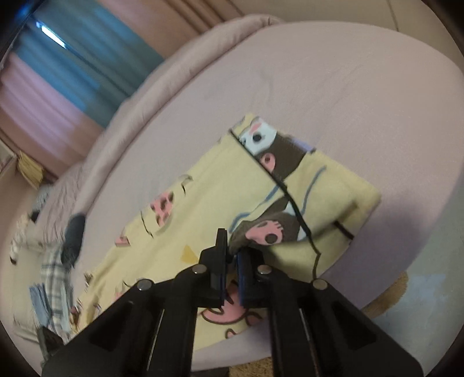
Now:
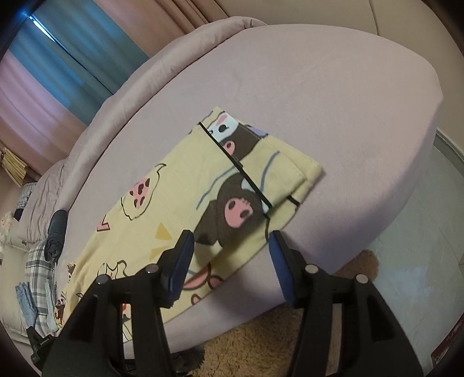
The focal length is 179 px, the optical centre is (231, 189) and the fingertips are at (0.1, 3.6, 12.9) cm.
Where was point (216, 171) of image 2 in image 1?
[252, 189]
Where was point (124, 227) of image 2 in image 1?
[145, 244]
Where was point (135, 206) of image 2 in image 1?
[158, 223]
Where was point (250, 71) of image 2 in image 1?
[280, 72]
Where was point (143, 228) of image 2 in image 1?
[166, 248]
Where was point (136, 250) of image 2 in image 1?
[158, 270]
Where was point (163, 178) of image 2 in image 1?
[189, 193]
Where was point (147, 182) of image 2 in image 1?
[171, 197]
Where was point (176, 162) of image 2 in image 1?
[203, 175]
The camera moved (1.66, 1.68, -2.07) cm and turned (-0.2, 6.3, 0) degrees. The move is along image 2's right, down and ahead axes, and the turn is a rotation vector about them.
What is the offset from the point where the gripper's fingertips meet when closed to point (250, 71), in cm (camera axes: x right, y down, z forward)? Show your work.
In image 1: (280, 72)
Lens distortion: too large to triangulate
Depth ≈ 22.9 cm
Right of the camera ≈ 2.9 cm
Down from the camera ≈ -18.2 cm
From the fingertips = (right, down, depth) - fingertips = (2.9, -18.2, 22.9) - (0.1, 3.6, 12.9) = (2.8, -21.8, 10.0) cm
If I closed now, would that point be between the fingertips? no
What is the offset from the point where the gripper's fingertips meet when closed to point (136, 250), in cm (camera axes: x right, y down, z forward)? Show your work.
In image 1: (158, 270)
Lens distortion: too large to triangulate
Depth ≈ 15.4 cm
Right of the camera ≈ -9.6 cm
Down from the camera ≈ 6.2 cm
From the fingertips = (right, down, depth) - fingertips = (-9.6, 6.2, 15.4) - (0.1, 3.6, 12.9) = (-9.7, 2.6, 2.5) cm
If I closed now, would that point be between the fingertips? no
